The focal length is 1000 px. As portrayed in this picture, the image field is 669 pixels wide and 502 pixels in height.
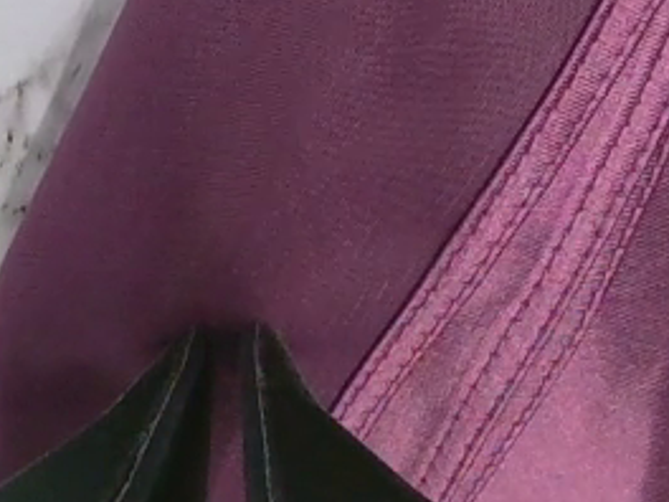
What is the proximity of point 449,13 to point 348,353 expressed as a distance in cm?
5.7

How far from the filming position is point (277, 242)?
152 millimetres

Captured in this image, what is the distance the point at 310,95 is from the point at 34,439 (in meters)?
0.069

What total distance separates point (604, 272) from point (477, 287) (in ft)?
0.071

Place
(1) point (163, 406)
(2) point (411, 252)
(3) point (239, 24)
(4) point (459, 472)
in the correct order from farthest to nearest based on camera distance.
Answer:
(4) point (459, 472) → (2) point (411, 252) → (3) point (239, 24) → (1) point (163, 406)

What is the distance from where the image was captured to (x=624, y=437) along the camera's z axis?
0.183 metres

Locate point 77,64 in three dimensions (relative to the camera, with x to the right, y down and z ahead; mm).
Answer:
(-35, -25, 131)

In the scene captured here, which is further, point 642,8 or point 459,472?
point 459,472

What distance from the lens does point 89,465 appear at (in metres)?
0.089

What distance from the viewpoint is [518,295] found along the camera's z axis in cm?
16.4

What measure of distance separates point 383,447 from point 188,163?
0.063 meters

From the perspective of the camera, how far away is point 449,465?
177mm

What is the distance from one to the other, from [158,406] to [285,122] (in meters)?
0.051

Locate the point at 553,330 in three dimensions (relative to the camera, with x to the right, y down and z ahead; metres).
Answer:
(0.036, 0.013, 0.169)

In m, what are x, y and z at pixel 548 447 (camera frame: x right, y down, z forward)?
(0.037, 0.035, 0.180)

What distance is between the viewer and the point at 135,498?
8.7 cm

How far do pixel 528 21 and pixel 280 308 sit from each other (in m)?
0.057

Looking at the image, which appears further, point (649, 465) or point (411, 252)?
point (649, 465)

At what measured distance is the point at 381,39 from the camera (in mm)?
141

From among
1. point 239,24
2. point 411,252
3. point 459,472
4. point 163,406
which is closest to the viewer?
point 163,406

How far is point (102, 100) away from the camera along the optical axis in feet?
0.438

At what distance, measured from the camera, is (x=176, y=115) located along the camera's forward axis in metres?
0.138

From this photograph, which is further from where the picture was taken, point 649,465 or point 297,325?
point 649,465
